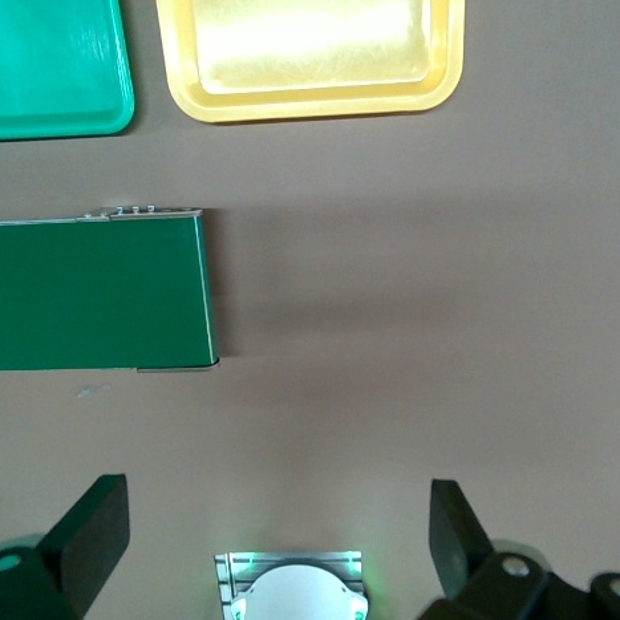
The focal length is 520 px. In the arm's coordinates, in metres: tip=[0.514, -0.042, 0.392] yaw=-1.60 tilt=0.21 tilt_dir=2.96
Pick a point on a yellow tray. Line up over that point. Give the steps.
Yellow tray: pixel (254, 49)
Going straight down, the gripper lands at: (315, 241)
Error right in the image: about -0.055 m
Error up in the image: about 0.183 m
Image right, in the arm's axes = (cos(yaw), sin(yaw)) = (cos(-1.60), sin(-1.60)) = (-0.029, -1.000)
Image up, in the arm's axes = (-sin(yaw), cos(yaw)) = (1.000, -0.029)
Move = error right * image right + error up * image up = -0.055 * (-0.029, -1.000) + 0.183 * (1.000, -0.029) = (0.185, 0.050) m
Goal = tip + move = (0.514, -0.042) + (0.185, 0.050) = (0.699, 0.008) m
Length of the move = sqrt(0.185^2 + 0.050^2) = 0.192 m
Lined up before moving (within 0.02 m)? 0.192 >= 0.02, so no
